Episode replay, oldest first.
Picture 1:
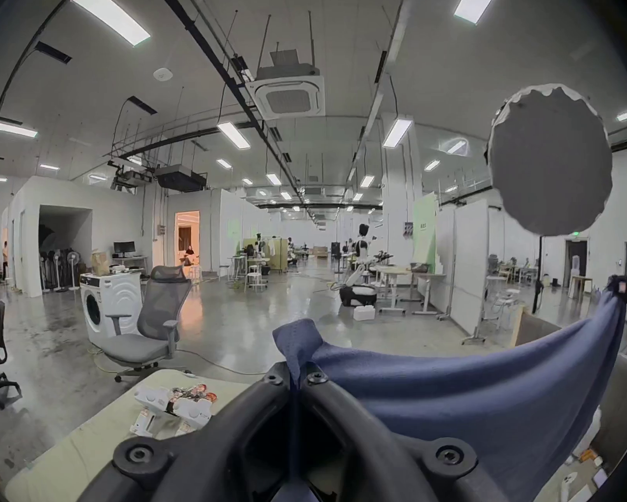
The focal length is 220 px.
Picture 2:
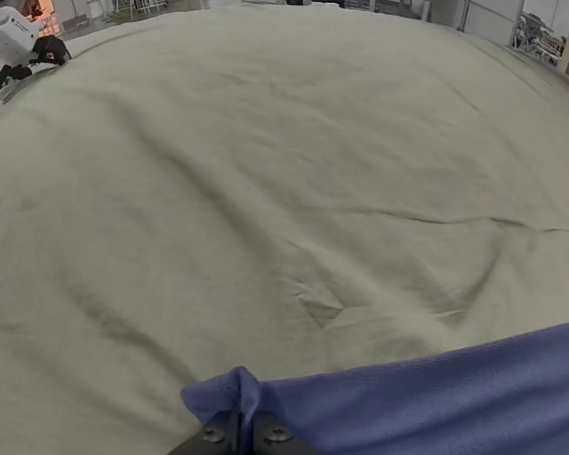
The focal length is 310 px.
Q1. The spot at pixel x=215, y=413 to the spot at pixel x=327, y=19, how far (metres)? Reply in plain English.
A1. The distance separating the spot at pixel x=215, y=413 and the spot at pixel x=327, y=19 is roughly 0.66 m.

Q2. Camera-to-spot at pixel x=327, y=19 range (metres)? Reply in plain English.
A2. Seen from the camera, the spot at pixel x=327, y=19 lies at a depth of 0.52 m.

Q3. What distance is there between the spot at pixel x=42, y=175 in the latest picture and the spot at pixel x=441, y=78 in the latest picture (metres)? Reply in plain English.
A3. The 3D distance between the spot at pixel x=42, y=175 in the latest picture and the spot at pixel x=441, y=78 in the latest picture comes to 0.42 m.

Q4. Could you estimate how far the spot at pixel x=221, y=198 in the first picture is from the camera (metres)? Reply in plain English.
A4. The distance from the camera to the spot at pixel x=221, y=198 in the first picture is 6.43 m.

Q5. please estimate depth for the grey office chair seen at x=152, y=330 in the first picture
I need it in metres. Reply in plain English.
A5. Seen from the camera, the grey office chair seen at x=152, y=330 in the first picture lies at a depth of 1.43 m.

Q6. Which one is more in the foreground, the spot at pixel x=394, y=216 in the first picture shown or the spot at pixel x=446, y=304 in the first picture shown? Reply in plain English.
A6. Comparing the spot at pixel x=394, y=216 in the first picture shown with the spot at pixel x=446, y=304 in the first picture shown, the nearer to the camera is the spot at pixel x=446, y=304 in the first picture shown.

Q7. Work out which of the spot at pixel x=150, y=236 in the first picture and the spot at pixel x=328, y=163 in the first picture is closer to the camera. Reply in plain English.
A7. Comparing how far the spot at pixel x=150, y=236 in the first picture and the spot at pixel x=328, y=163 in the first picture are from the camera, the nearer is the spot at pixel x=150, y=236 in the first picture.

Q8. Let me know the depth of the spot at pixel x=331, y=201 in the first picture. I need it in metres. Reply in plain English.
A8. The z-distance from the camera to the spot at pixel x=331, y=201 in the first picture is 7.92 m.

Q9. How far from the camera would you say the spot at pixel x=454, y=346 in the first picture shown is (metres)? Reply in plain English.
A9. The estimated depth of the spot at pixel x=454, y=346 in the first picture shown from the camera is 2.18 m.

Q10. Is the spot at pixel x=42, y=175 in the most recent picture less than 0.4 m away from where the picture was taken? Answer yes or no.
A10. Yes

